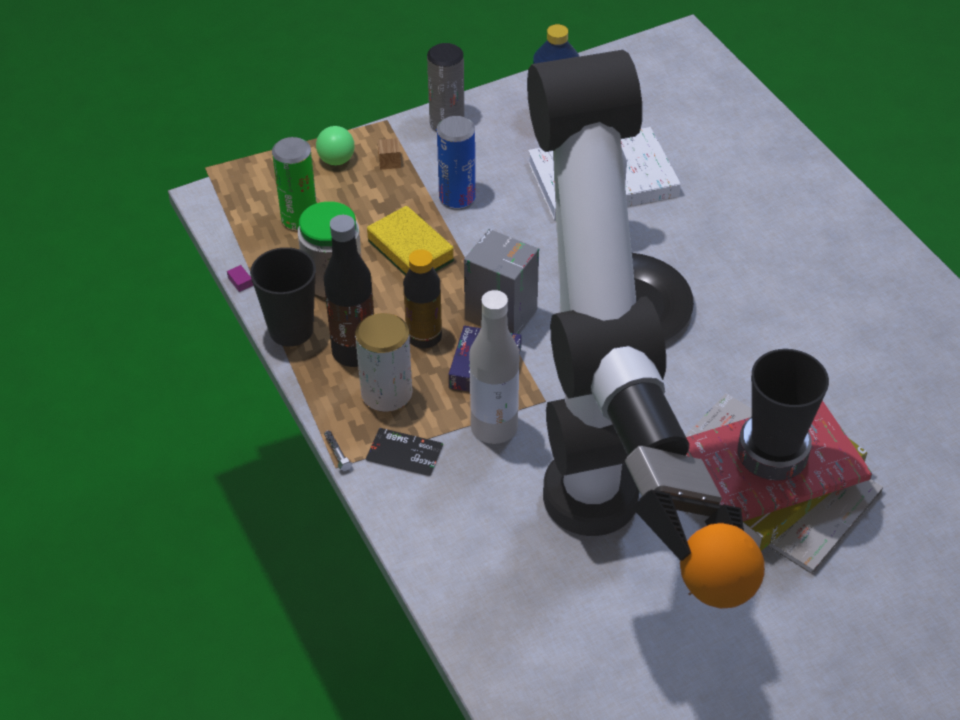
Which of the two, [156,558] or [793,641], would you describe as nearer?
[793,641]

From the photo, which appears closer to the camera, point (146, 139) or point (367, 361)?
point (367, 361)

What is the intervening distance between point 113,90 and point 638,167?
171.1 cm

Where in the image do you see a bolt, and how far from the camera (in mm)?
(338,452), 1971 mm

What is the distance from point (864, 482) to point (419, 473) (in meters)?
0.545

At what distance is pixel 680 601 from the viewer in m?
1.842

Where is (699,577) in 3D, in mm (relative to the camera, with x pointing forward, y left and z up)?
(1423, -197, -195)

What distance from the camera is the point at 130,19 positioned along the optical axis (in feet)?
12.386

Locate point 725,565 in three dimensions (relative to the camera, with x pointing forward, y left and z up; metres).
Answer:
(1.414, -0.218, -0.183)

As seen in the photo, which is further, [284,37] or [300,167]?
[284,37]

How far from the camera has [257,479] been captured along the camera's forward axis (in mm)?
2871

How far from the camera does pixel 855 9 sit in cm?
378.7

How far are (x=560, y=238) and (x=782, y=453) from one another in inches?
15.91

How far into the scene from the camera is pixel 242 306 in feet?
7.071

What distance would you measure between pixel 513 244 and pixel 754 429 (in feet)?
1.357

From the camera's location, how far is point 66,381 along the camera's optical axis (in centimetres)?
302.8

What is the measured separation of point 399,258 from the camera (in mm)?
2175

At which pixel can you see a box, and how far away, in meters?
[502, 274], 2.028 meters

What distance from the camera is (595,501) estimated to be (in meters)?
1.888
